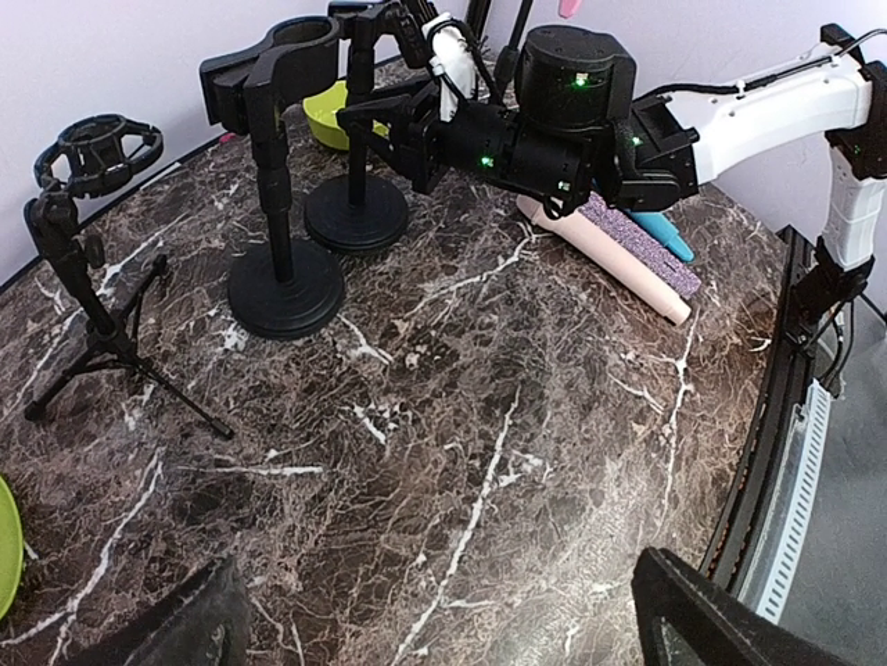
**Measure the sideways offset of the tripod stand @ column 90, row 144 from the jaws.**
8.7 in to the left

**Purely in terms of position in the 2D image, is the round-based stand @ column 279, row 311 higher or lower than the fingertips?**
higher

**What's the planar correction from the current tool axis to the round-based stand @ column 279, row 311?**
5.4 in to the left and 2.2 in down

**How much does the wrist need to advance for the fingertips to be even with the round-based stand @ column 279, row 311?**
12.1 in

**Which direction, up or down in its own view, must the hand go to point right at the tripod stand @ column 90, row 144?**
up

